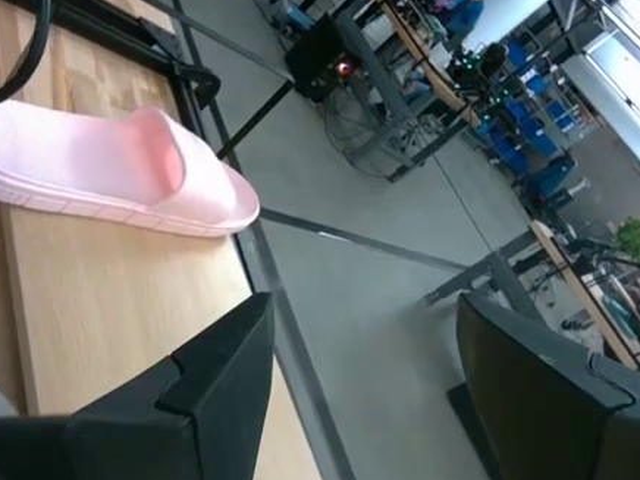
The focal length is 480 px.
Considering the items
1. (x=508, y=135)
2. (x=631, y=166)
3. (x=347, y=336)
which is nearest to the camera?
(x=347, y=336)

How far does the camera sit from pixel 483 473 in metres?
2.356

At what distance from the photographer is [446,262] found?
373.8cm

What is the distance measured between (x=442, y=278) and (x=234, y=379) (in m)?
3.452

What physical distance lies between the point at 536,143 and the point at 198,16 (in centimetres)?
362.7

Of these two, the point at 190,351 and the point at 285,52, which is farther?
the point at 285,52

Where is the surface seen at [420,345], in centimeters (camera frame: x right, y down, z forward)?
(55.7, 58.4, 264.9)

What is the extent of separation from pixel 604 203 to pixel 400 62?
2.609 m

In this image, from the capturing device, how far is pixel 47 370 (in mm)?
275

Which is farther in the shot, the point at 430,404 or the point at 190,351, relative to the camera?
the point at 430,404

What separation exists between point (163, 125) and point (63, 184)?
0.100 metres

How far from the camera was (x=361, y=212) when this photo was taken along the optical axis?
3.120 metres

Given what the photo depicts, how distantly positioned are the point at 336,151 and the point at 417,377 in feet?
5.582

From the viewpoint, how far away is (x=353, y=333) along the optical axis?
2274 mm

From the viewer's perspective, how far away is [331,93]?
3658mm

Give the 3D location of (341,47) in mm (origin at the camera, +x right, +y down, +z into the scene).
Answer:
(155, -1389, 3429)

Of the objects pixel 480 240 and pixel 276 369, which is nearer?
pixel 276 369

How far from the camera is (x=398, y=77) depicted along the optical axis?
347.6 centimetres

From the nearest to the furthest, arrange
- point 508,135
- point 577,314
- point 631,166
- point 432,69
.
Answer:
point 577,314 < point 432,69 < point 631,166 < point 508,135

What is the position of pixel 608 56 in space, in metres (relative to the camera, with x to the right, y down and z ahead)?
(2.840, -1.805, 4.574)

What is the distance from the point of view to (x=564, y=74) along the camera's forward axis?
481.2 cm

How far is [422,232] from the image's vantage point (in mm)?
3661

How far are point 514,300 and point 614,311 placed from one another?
546 millimetres
